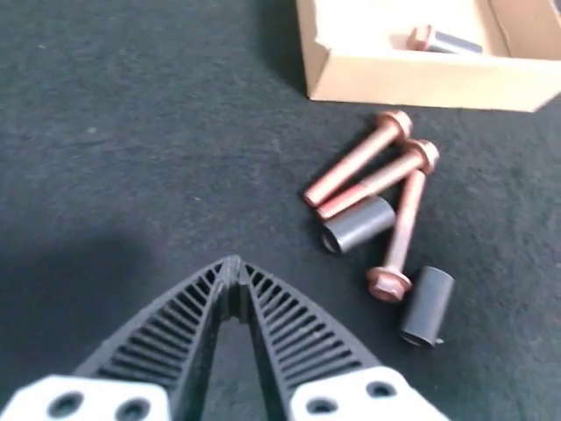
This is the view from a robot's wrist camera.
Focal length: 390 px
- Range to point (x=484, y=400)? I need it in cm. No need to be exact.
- 17 centimetres.
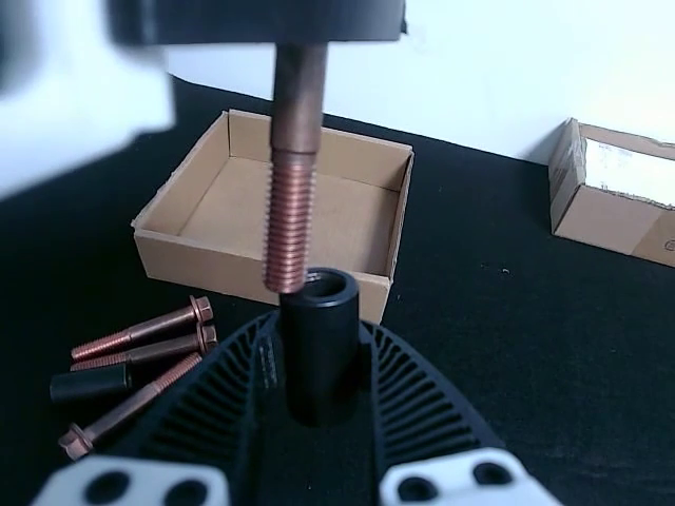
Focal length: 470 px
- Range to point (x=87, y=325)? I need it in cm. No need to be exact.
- 27 centimetres.
